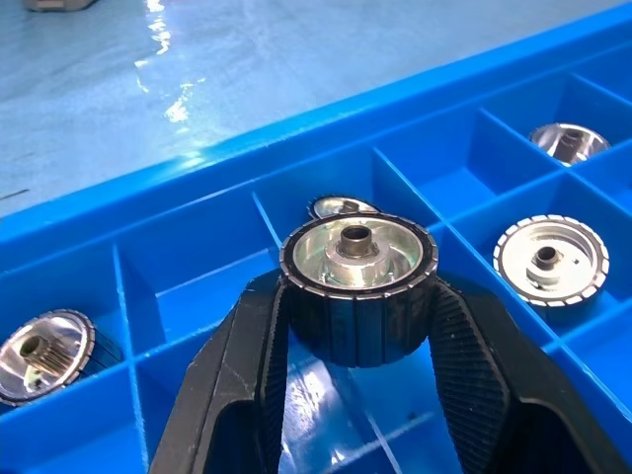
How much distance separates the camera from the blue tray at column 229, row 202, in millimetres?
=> Approximately 154 mm.
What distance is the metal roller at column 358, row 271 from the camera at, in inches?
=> That's 3.3 in.
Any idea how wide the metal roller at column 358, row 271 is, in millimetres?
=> roughly 30 mm
